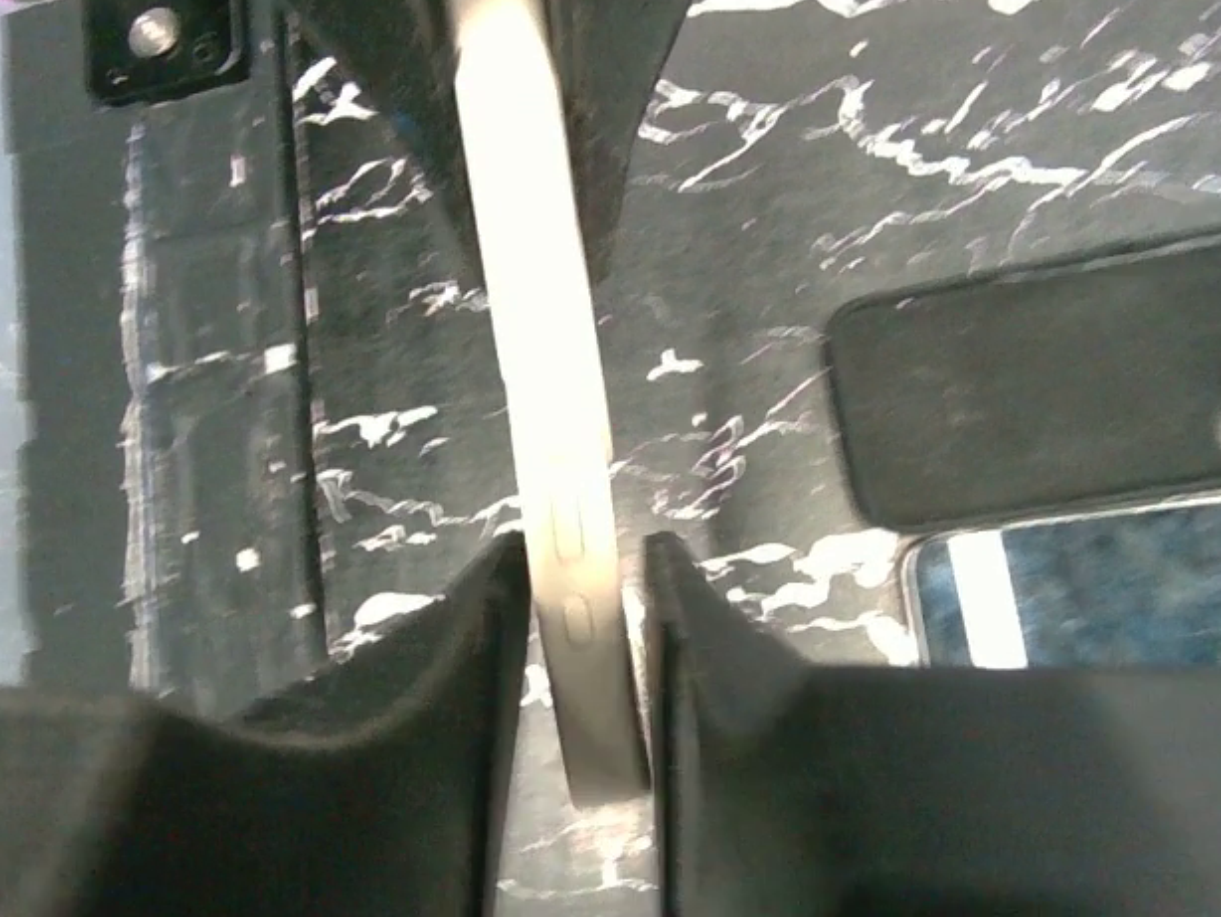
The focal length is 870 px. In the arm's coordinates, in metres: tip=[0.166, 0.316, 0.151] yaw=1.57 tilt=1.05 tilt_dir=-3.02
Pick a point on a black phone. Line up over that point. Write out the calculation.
Black phone: at (1140, 370)
Spot straight below the gripper: (584, 550)
Error right in the image ~ 0.138 m
Error up in the image ~ 0.057 m
Image right, in the arm's axes = (cos(yaw), sin(yaw)) = (cos(1.57), sin(1.57)) = (0.001, 1.000)
Image up, in the arm's axes = (-sin(yaw), cos(yaw)) = (-1.000, 0.001)
Move = error right * image right + error up * image up = 0.138 * (0.001, 1.000) + 0.057 * (-1.000, 0.001) = (-0.057, 0.138) m
New position = tip + move = (0.166, 0.316) + (-0.057, 0.138) = (0.109, 0.454) m
Distance to move = sqrt((-0.057)**2 + 0.138**2) = 0.149 m
Lined up to begin with (within 0.02 m)? 0.149 >= 0.02, so no
